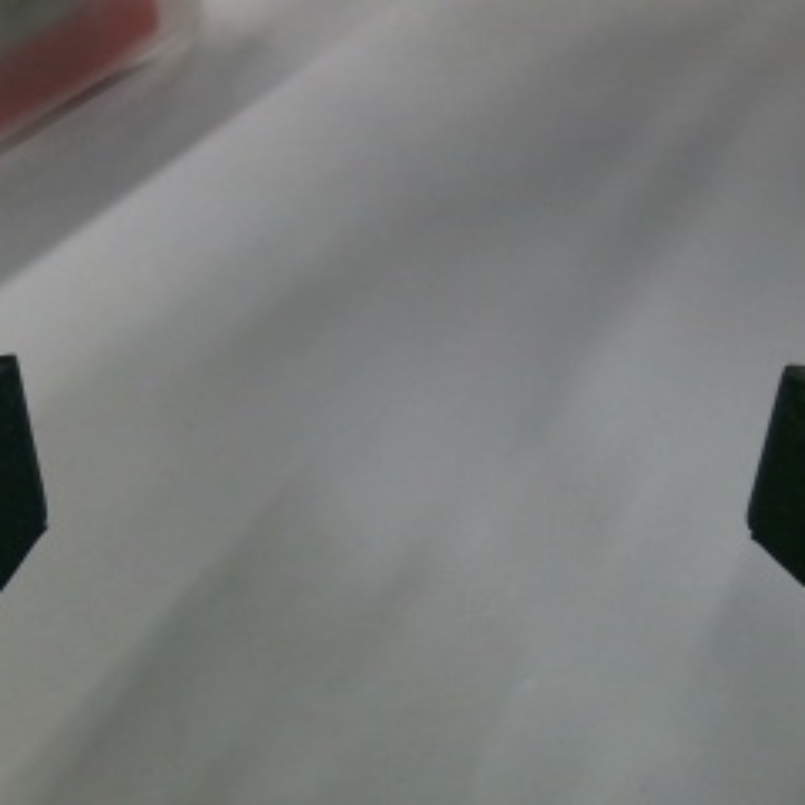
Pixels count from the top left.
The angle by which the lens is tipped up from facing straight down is 31 deg.
